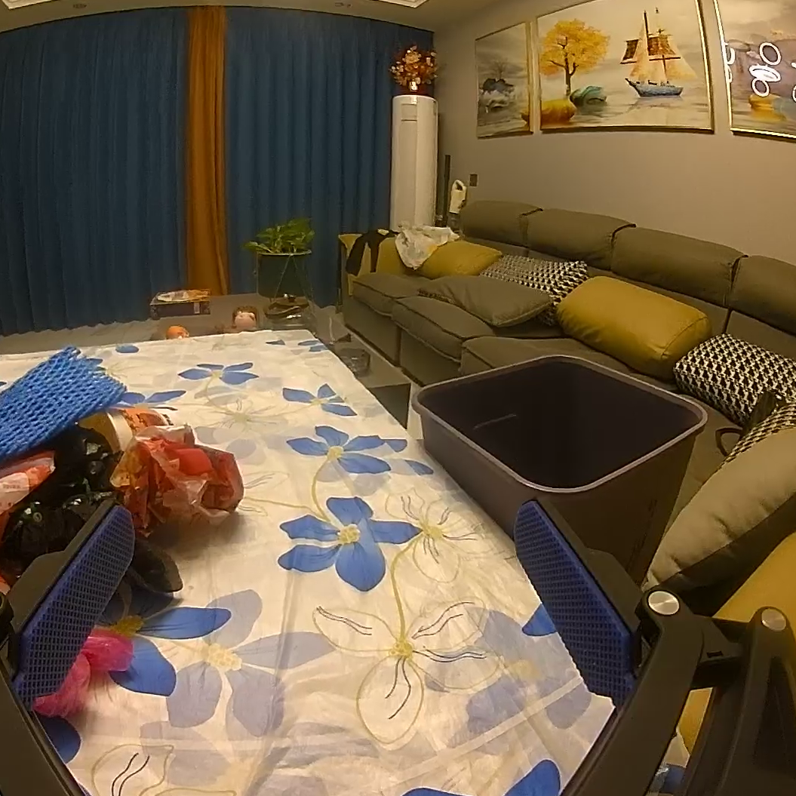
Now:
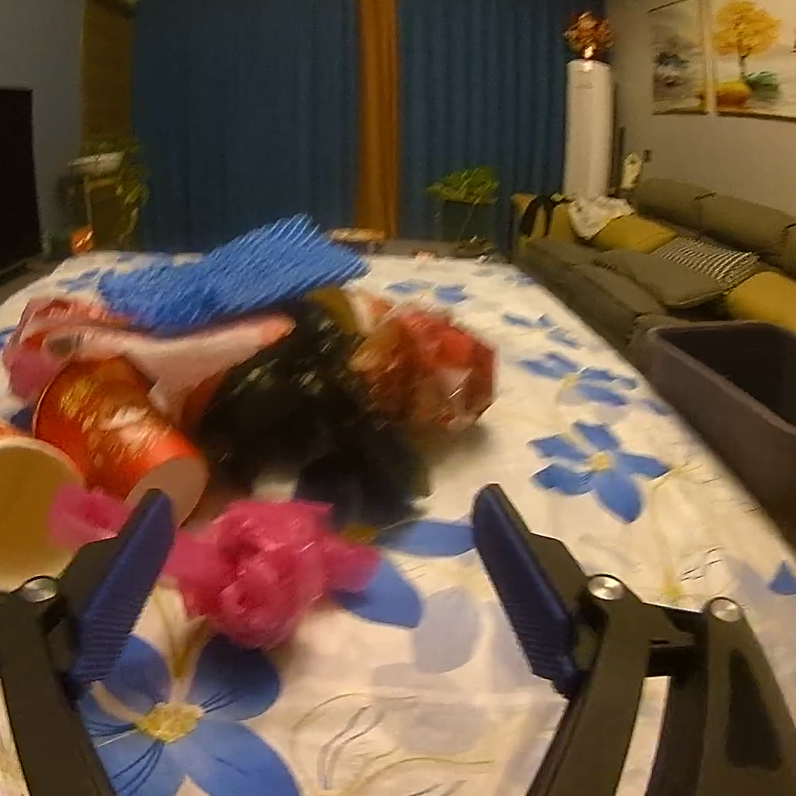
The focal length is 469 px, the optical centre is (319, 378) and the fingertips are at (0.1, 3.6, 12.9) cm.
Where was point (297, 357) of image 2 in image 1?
[69, 483]
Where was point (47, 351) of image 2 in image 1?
out of view
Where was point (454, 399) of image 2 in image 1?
[197, 504]
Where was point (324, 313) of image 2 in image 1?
[90, 438]
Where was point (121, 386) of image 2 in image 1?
out of view
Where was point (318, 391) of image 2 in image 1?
[84, 512]
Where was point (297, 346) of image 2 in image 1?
[67, 474]
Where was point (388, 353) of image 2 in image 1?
[133, 476]
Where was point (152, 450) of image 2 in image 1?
out of view
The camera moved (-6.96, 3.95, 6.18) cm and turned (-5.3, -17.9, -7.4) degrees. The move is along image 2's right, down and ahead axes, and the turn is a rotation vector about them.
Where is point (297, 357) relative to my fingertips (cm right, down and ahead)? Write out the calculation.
In image 1: (69, 483)
Lens distortion: too large to triangulate
Depth by eye ≈ 23.5 cm
Right of the camera = (x - centre x) * depth / focal length = (297 - 319) * 23.5 / 469 = -1.1 cm
Down from the camera = (y - centre y) * depth / focal length = (357 - 378) * 23.5 / 469 = -1.1 cm
From the fingertips = (right, down, depth) - fingertips = (-1.1, -1.1, 23.5) - (0.1, 3.6, 12.9) = (-1.2, -4.7, 10.6) cm
Between the fingers? no
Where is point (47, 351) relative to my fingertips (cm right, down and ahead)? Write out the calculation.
In image 1: out of view, so can't triangulate
Depth by eye ≈ 21.5 cm
Right of the camera ≈ -14.3 cm
Down from the camera ≈ -1.4 cm
From the fingertips = (right, down, depth) - fingertips = (-14.3, -1.4, 21.5) - (0.1, 3.6, 12.9) = (-14.4, -5.0, 8.6) cm
Between the fingers? no
